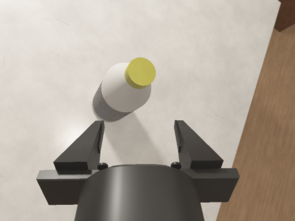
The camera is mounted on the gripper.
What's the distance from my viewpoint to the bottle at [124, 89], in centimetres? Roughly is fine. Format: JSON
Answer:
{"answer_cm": 25}
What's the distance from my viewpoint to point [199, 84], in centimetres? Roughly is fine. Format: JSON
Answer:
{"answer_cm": 46}
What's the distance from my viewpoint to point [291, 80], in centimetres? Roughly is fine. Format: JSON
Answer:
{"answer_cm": 151}
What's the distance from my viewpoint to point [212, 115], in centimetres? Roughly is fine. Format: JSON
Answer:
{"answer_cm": 46}
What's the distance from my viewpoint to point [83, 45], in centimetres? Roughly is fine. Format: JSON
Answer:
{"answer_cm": 39}
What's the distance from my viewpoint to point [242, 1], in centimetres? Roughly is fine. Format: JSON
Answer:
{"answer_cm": 55}
